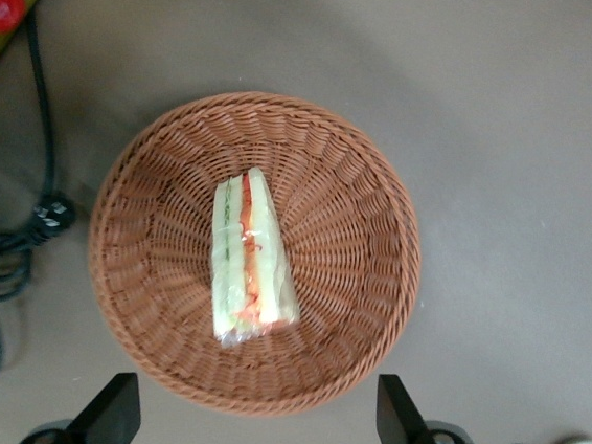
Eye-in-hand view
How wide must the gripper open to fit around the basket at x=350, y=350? 28.8cm.
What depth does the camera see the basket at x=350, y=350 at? 38.4cm.
